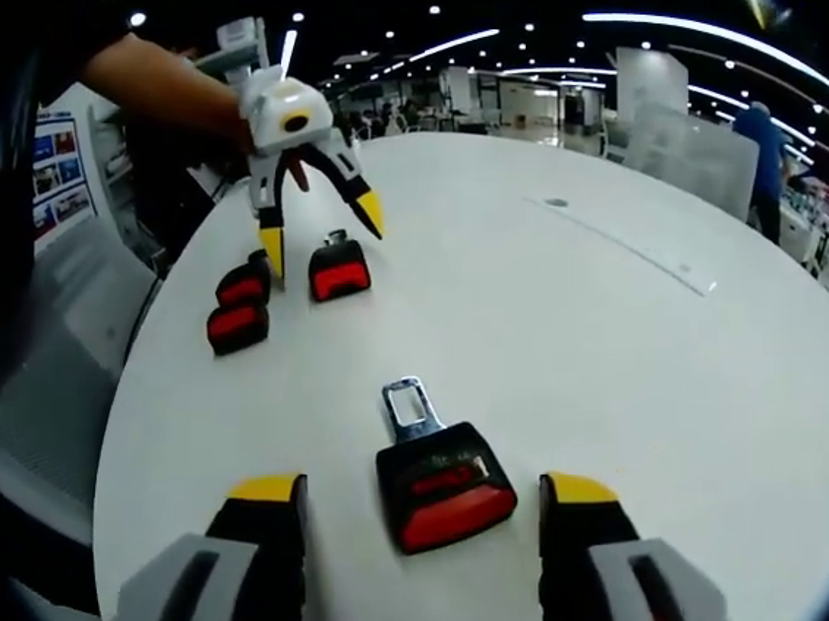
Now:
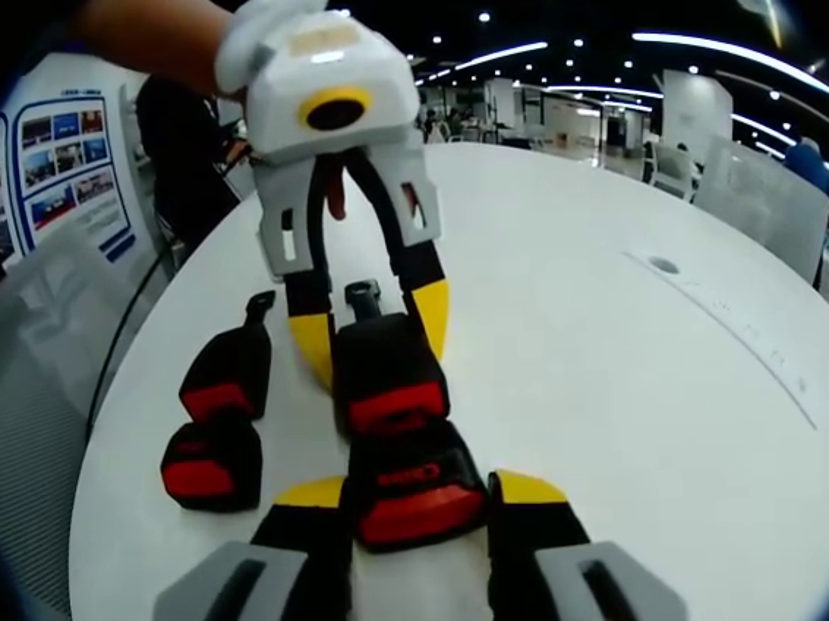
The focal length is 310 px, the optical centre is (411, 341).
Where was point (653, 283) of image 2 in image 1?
[543, 213]
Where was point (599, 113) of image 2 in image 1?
[556, 93]
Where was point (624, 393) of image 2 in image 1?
[494, 265]
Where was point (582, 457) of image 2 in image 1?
[458, 292]
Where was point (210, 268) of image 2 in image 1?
[209, 247]
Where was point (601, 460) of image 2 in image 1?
[471, 292]
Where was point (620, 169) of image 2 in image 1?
[578, 145]
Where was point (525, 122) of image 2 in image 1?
[481, 107]
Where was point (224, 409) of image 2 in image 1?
[246, 296]
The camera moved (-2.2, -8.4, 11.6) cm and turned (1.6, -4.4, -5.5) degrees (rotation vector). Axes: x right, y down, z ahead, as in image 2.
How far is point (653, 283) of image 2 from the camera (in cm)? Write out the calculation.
In image 1: (543, 213)
Lens distortion: too large to triangulate
Estimated depth: about 23.3 cm
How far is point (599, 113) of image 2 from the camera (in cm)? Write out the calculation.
In image 1: (556, 93)
Lens distortion: too large to triangulate
Estimated depth: about 387.4 cm
